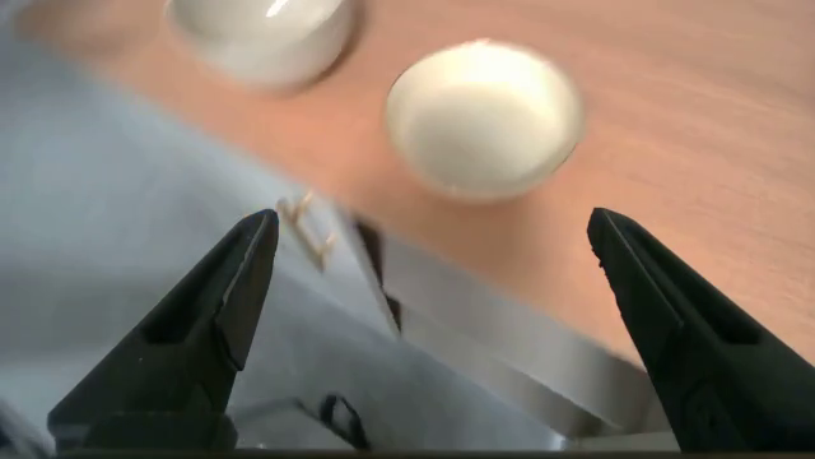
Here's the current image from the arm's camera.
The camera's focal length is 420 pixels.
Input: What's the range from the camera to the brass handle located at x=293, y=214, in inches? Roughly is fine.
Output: 17 in
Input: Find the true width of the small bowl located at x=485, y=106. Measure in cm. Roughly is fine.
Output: 14 cm
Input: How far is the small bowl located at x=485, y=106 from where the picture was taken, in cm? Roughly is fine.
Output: 34 cm
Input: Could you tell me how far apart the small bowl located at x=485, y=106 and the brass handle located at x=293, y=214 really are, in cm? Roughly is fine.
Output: 23 cm
